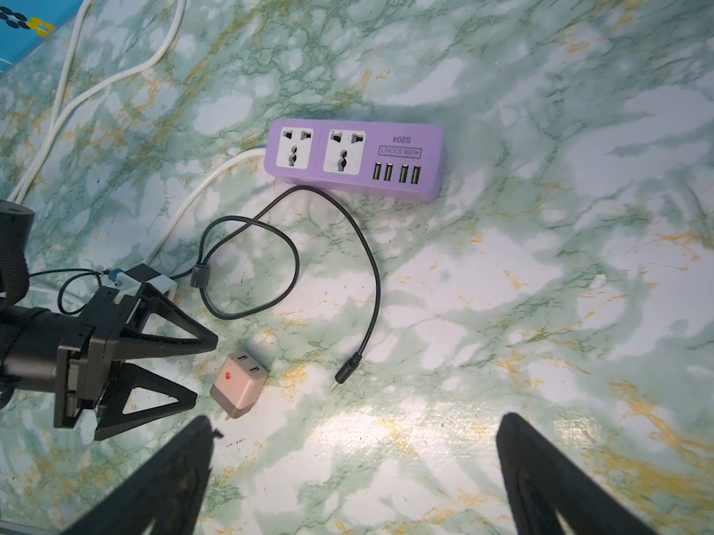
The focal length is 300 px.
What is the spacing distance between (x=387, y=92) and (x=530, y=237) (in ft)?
0.537

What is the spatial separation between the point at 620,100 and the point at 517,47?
7.9cm

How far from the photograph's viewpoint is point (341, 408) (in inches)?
10.63

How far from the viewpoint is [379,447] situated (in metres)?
0.258

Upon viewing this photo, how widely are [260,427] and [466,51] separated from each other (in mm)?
367

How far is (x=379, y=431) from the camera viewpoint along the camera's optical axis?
25.8 centimetres

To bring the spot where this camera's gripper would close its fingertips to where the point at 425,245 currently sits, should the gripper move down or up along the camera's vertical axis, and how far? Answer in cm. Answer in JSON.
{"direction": "up", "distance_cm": 6.6}

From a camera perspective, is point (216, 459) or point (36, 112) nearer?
point (216, 459)

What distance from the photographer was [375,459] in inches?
10.18

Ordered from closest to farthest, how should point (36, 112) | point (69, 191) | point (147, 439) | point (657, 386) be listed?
point (657, 386) → point (147, 439) → point (69, 191) → point (36, 112)

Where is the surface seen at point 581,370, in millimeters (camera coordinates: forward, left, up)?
(213, -154, -66)

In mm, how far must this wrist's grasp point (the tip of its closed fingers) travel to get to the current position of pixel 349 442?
196

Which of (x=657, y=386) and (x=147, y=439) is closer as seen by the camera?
(x=657, y=386)

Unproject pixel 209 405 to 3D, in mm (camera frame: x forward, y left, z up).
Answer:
(321, 160, -139)

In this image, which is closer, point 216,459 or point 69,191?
point 216,459

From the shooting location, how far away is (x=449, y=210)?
0.243 meters

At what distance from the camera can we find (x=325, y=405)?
0.903 feet

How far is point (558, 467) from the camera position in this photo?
75mm

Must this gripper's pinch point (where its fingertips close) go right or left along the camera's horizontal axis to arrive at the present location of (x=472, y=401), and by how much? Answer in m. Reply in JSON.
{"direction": "right", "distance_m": 0.091}

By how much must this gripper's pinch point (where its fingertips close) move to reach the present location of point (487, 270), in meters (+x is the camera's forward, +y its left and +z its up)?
(0.137, -0.102, 0.047)

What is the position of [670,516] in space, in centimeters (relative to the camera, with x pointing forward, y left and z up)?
(19.7, -19.7, -14.7)

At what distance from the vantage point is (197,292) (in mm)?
331

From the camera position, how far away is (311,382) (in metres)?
0.281

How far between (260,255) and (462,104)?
223 mm

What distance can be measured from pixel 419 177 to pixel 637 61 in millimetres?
160

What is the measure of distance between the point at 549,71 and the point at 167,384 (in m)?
0.403

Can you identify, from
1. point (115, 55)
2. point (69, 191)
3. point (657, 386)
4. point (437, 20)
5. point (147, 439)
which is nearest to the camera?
point (657, 386)
